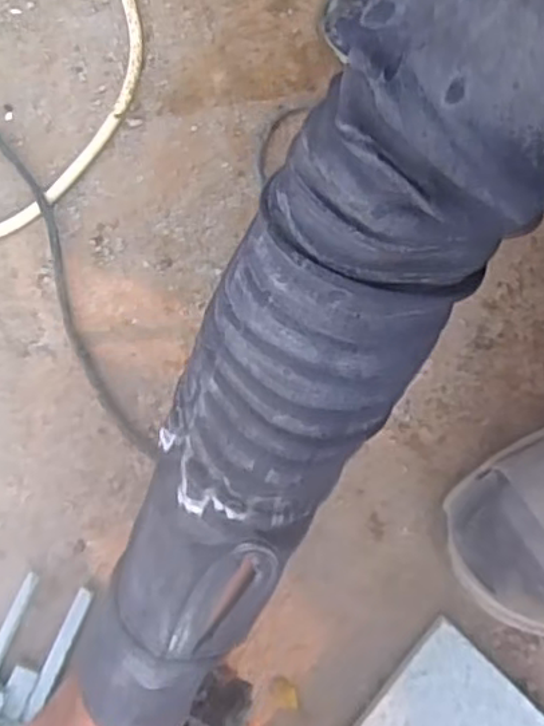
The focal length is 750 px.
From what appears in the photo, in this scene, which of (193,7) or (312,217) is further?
(193,7)

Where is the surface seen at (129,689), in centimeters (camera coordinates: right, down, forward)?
(-5.3, 11.2, 30.3)

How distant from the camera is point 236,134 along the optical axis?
1.696 feet

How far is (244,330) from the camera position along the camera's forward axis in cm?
25.8

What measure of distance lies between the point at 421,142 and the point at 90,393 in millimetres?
345

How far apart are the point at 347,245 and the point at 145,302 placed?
0.963 feet

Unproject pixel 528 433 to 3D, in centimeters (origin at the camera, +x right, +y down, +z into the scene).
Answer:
(16.3, 3.8, 52.1)

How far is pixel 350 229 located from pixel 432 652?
0.335 m

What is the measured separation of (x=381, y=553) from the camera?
1.687 feet

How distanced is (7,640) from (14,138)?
1.045 feet

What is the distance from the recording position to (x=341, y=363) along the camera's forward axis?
0.842 ft

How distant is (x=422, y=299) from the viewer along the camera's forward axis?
259mm

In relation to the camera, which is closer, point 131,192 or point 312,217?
point 312,217

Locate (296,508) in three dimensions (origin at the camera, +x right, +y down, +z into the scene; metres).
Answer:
(0.008, 0.047, 0.287)

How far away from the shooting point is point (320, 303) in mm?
243

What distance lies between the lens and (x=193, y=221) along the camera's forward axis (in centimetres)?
51.1

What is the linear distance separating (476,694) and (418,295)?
31.6 cm

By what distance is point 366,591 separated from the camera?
0.512 meters

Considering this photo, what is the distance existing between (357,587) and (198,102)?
334 millimetres

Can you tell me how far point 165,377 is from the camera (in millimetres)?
505
